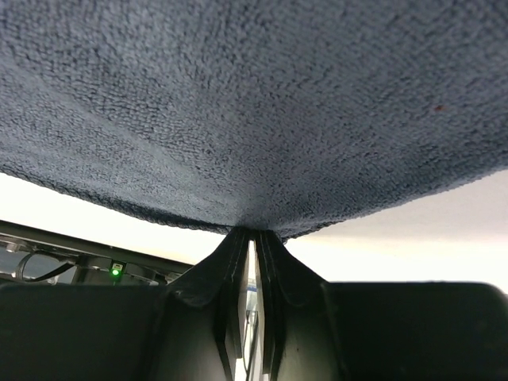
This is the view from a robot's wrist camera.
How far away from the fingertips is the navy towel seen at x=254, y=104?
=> The gap is 89mm.
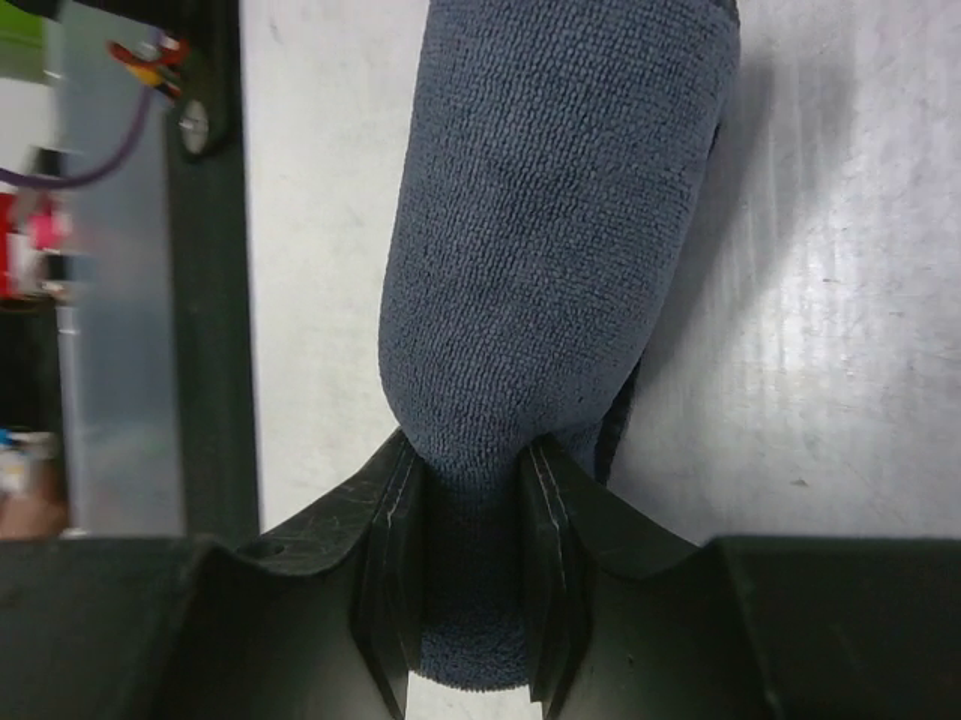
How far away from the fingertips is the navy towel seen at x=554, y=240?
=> The gap is 60mm.
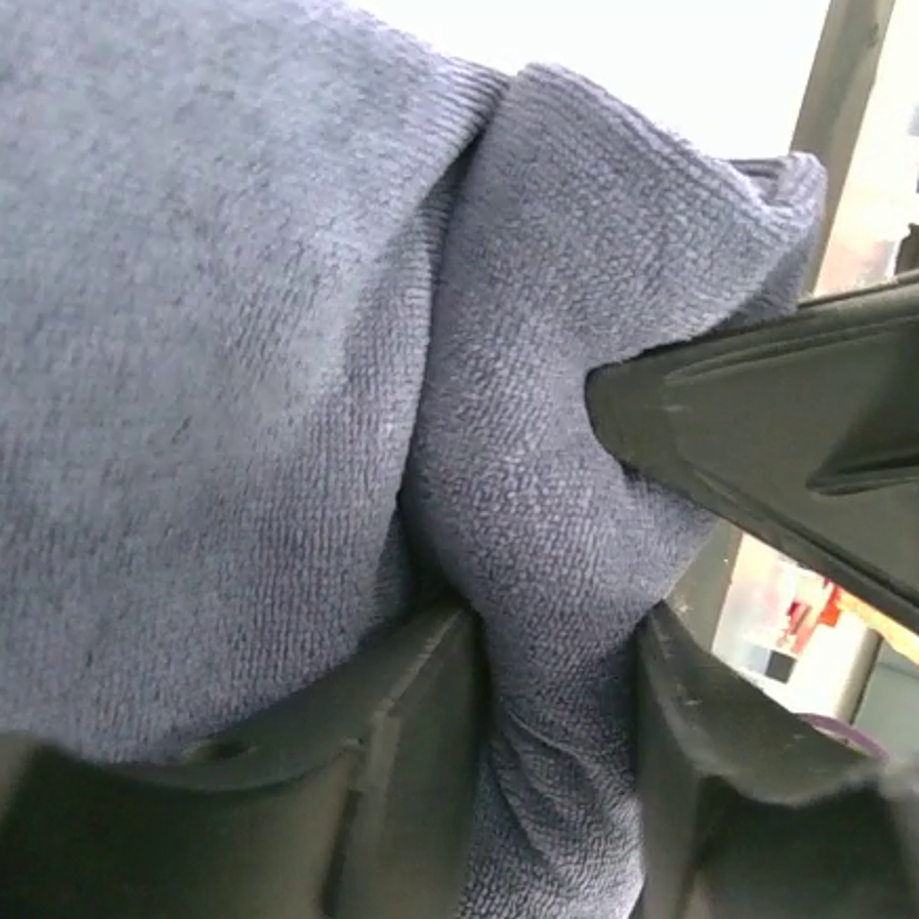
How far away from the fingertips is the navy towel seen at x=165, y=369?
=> The gap is 81mm.
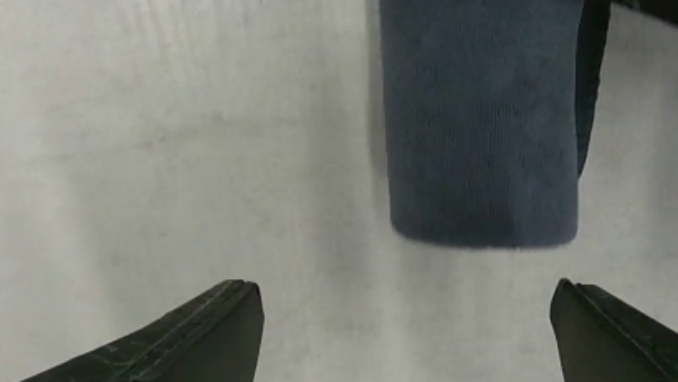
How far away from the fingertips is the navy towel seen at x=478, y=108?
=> The gap is 73mm.
